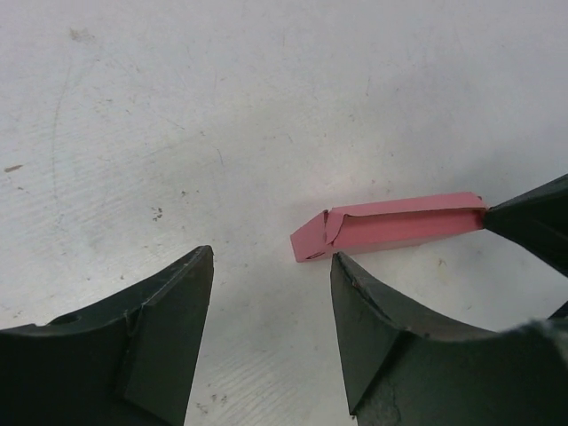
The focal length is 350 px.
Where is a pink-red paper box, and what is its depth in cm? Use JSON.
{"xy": [385, 225], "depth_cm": 23.5}
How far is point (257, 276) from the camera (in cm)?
28.7
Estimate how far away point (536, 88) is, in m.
0.420
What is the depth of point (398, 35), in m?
0.387
